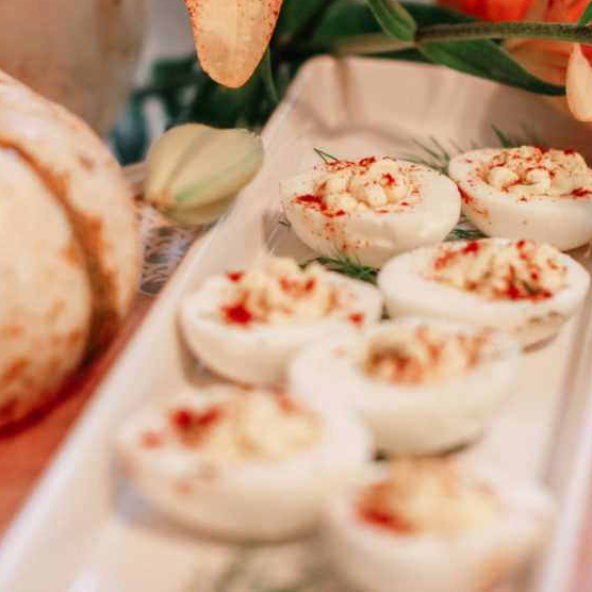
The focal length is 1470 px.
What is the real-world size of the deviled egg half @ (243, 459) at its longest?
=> 5.1 centimeters.
